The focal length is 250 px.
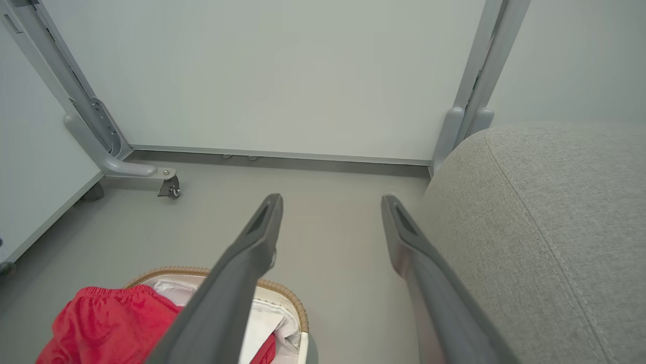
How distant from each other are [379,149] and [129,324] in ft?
2.004

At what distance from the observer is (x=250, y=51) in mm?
550

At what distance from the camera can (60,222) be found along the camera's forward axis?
0.661m

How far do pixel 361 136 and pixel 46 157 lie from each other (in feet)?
2.475

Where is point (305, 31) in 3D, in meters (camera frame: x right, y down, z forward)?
(-0.035, -0.309, 0.511)

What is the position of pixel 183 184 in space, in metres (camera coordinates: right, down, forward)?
(-0.426, 0.011, 0.757)

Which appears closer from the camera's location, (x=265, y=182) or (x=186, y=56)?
(x=186, y=56)

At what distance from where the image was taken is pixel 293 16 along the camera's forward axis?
19.52 inches

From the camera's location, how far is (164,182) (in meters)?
0.685

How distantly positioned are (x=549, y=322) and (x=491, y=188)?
139mm

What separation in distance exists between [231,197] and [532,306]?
67.3 cm

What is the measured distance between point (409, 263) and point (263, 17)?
1.894 ft

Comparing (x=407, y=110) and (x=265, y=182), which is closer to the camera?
(x=407, y=110)

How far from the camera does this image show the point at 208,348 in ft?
0.174

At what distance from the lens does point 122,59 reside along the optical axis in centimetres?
59.7

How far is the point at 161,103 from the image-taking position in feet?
2.188

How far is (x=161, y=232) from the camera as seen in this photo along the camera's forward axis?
2.055ft

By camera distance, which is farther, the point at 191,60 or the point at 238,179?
the point at 238,179

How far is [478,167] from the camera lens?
30.6 centimetres

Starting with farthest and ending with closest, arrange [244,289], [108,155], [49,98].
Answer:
1. [108,155]
2. [49,98]
3. [244,289]

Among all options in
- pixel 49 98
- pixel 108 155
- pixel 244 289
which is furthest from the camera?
pixel 108 155

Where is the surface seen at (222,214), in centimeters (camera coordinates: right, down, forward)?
(-27.0, 9.0, 66.7)

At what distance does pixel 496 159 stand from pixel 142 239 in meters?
0.754
